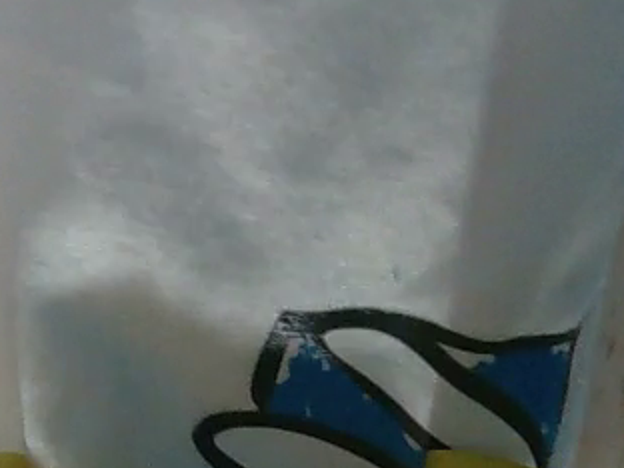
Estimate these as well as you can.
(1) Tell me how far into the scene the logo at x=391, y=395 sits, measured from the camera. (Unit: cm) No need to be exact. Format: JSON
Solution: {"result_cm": 10}
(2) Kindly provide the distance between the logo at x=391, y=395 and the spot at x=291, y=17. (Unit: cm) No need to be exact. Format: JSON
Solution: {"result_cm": 5}
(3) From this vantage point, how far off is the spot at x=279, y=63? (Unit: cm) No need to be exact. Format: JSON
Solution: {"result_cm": 9}
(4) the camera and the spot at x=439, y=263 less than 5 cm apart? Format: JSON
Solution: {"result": false}
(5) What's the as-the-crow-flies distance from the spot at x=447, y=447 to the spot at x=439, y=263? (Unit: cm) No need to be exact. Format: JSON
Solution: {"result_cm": 2}
